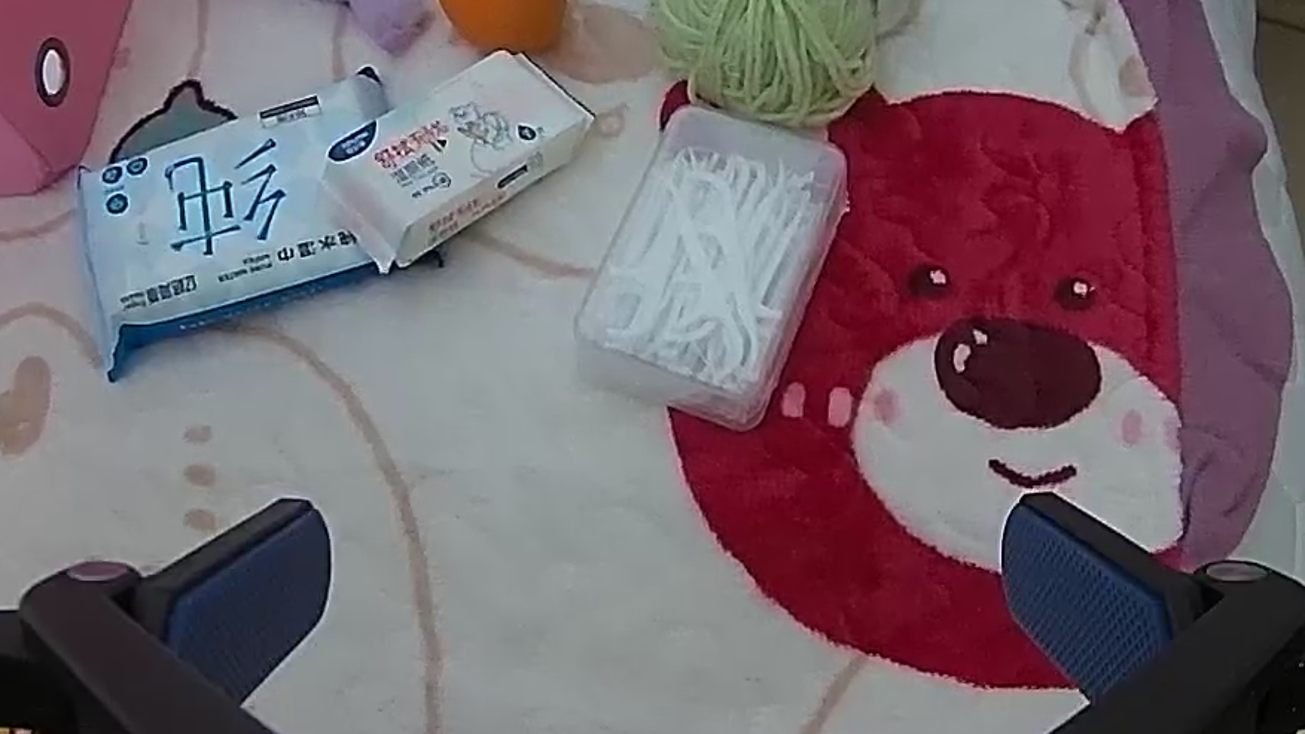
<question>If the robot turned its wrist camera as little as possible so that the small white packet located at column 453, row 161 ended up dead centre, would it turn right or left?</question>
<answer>left</answer>
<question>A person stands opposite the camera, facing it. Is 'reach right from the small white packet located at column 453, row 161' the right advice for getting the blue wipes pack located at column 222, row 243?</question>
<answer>yes</answer>
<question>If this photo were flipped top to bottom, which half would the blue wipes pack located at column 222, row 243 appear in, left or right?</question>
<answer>left</answer>
